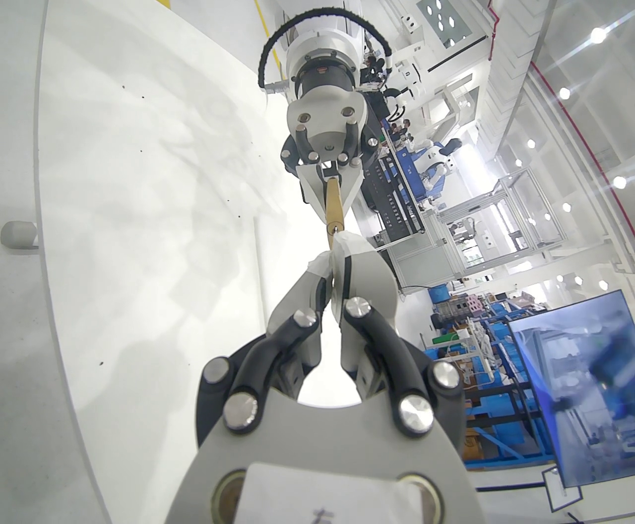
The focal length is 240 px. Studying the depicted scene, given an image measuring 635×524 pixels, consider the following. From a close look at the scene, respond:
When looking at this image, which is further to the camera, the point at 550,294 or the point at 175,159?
the point at 550,294

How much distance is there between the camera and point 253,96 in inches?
17.47

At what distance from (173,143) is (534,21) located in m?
6.625

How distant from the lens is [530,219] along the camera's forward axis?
115.21 inches

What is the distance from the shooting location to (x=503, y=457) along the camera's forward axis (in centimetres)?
228.7

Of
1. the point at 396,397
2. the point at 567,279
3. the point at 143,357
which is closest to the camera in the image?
the point at 396,397

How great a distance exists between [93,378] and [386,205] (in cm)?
299.7

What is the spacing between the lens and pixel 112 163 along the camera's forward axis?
193 mm

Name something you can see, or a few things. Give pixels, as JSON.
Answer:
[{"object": "key", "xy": [336, 229]}]

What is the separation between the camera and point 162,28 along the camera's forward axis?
0.971 ft

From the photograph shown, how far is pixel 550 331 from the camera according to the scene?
65.52 inches

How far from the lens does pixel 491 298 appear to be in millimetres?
5126

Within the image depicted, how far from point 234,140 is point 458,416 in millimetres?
393

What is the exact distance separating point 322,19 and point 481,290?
6465 millimetres

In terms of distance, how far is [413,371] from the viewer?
67mm

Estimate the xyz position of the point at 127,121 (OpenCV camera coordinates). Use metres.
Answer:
(-0.191, -0.127, 0.216)

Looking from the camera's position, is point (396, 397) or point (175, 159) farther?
point (175, 159)

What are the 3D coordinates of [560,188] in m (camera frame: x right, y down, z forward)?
(5.191, -1.338, 4.814)
